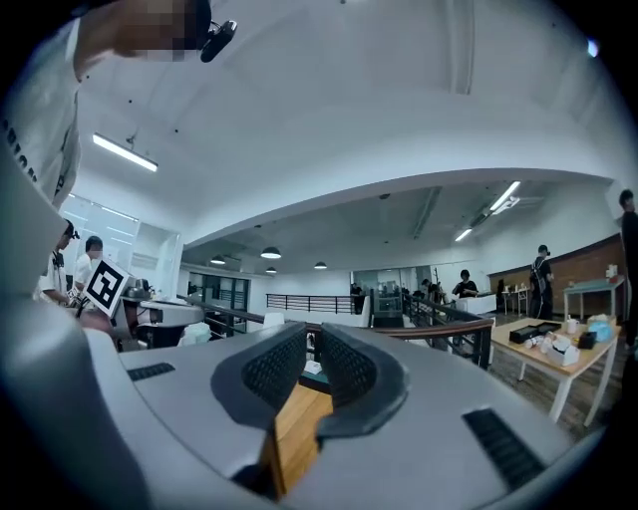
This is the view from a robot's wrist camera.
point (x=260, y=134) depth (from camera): 214 cm
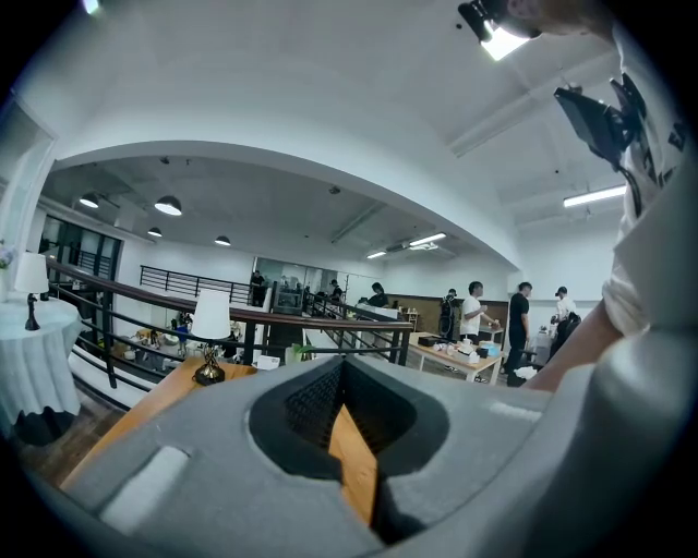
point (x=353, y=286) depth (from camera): 604 cm
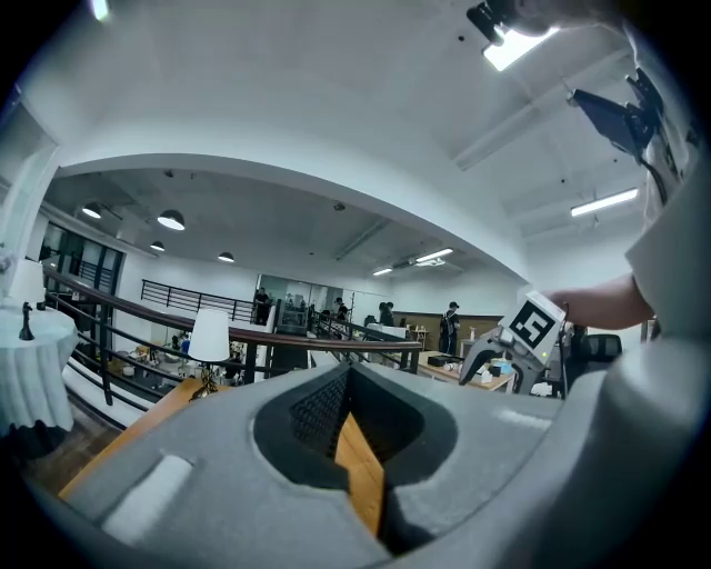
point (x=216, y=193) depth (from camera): 304 cm
